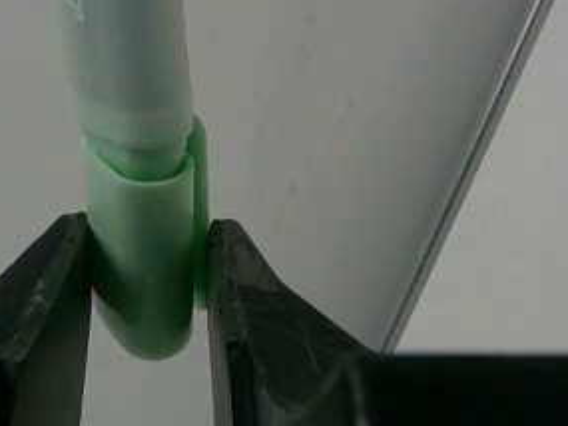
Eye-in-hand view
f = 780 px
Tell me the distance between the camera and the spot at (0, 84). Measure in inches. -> ~20.5in
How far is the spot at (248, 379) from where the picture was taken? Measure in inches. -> ~3.1in
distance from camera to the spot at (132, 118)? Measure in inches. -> ~4.6in
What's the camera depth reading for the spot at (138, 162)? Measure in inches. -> ~4.8in
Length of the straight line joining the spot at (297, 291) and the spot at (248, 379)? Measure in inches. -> ~21.7in
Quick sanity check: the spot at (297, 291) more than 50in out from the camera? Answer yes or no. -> no
